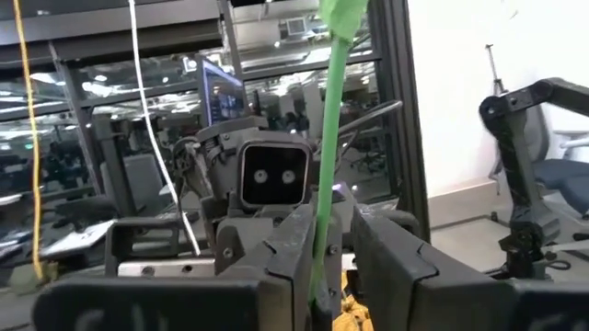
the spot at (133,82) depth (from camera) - 2.91m
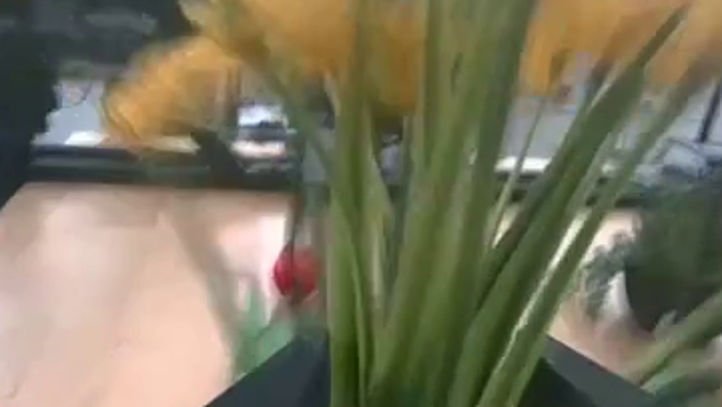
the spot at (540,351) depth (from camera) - 0.09m
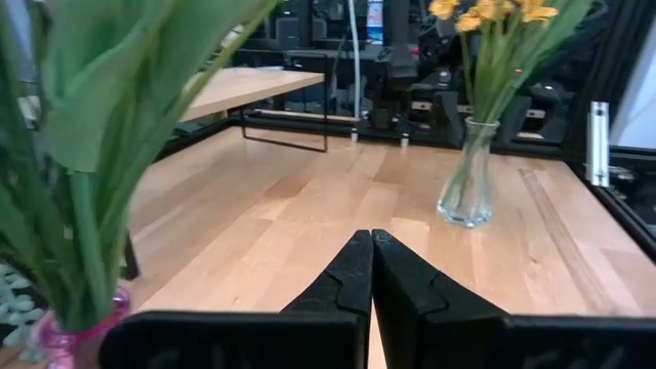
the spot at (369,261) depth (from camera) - 0.08m
